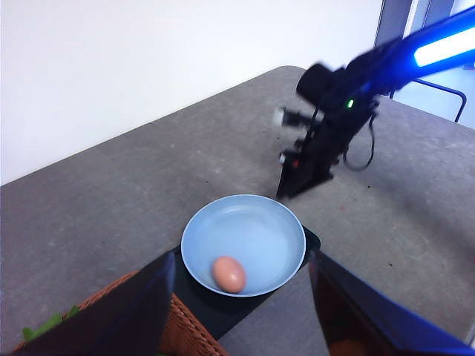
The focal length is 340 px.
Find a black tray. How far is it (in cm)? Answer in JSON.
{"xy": [217, 311], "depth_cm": 48.8}
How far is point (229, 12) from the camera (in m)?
0.937
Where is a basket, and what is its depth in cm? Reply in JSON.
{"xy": [185, 337], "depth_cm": 41.8}
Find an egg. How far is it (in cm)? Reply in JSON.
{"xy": [228, 271], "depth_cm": 50.6}
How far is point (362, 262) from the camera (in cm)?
56.0
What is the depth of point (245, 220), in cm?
62.2
